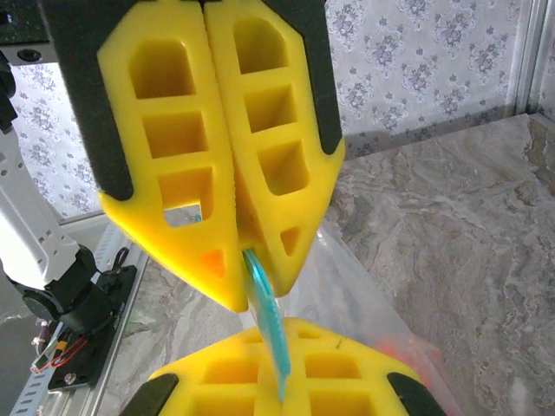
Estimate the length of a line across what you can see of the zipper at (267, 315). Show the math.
True size ≈ 2.7 cm
Edge pixels: (248, 248), (287, 381)
Apparent size = √((287 - 248)² + (381 - 248)²) = 139 px
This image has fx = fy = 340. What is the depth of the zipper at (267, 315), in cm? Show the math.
Depth = focal length · true size / apparent size = 340 · 2.7 / 139 = 6.6 cm
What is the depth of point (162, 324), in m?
0.47
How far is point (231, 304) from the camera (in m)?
0.07
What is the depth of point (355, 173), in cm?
60.6
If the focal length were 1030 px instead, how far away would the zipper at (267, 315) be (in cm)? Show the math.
Depth = focal length · true size / apparent size = 1030 · 2.7 / 139 = 20.0 cm
